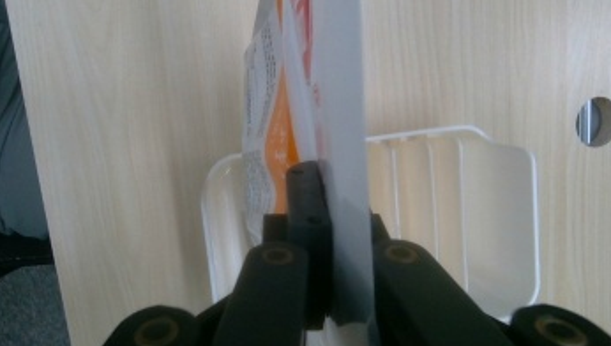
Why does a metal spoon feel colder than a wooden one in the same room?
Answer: Metal conducts heat away from your hand faster than wood does.
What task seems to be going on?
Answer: A gripper is holding a flat package over a white container, perhaps to place it inside or lift it out.
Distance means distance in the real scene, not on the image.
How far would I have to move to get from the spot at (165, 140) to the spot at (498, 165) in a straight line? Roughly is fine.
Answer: roughly 10 inches
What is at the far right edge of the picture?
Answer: A round hole in the table
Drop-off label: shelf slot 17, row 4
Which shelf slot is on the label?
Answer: Slot 17
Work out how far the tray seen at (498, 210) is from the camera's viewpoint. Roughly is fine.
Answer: roughly 12 inches
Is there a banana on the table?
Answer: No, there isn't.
